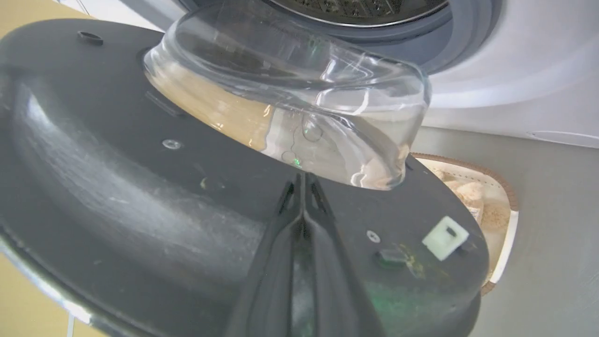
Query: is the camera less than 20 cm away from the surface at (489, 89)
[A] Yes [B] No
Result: [B] No
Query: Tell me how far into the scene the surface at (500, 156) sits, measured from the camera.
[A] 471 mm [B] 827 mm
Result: [A] 471 mm
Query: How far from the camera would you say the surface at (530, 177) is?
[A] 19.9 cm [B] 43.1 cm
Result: [B] 43.1 cm
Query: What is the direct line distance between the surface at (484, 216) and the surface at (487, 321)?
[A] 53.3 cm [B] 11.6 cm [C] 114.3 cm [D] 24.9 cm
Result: [D] 24.9 cm
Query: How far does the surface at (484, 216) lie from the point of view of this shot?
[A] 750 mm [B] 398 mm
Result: [B] 398 mm
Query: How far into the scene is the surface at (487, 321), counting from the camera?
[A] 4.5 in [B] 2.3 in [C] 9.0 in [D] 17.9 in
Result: [D] 17.9 in
